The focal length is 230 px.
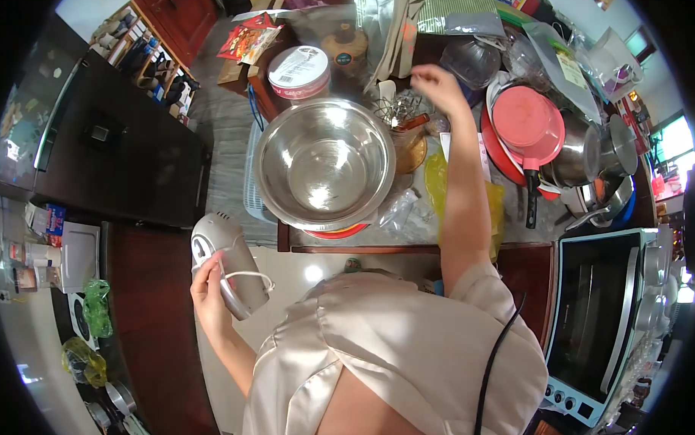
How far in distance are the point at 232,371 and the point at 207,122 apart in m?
1.79

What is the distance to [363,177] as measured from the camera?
1.506 ft

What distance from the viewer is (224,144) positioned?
1.48 m

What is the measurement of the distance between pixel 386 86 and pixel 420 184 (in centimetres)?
28.7

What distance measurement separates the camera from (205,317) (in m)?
0.28

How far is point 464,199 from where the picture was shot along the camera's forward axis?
12.89 inches

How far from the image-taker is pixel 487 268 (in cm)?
27.2

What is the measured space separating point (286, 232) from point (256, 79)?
394mm

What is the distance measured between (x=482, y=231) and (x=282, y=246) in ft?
1.58

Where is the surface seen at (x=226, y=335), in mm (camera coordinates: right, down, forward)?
(-191, 187, 301)

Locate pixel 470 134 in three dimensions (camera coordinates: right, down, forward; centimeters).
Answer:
(19.5, -13.2, 31.7)

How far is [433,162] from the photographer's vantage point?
0.61 m

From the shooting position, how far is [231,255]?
1.169 feet

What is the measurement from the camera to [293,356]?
224mm

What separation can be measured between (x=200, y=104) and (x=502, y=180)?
2.11 m

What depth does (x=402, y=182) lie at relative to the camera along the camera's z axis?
600mm

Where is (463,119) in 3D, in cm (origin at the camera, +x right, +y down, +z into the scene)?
(18.4, -15.6, 31.5)
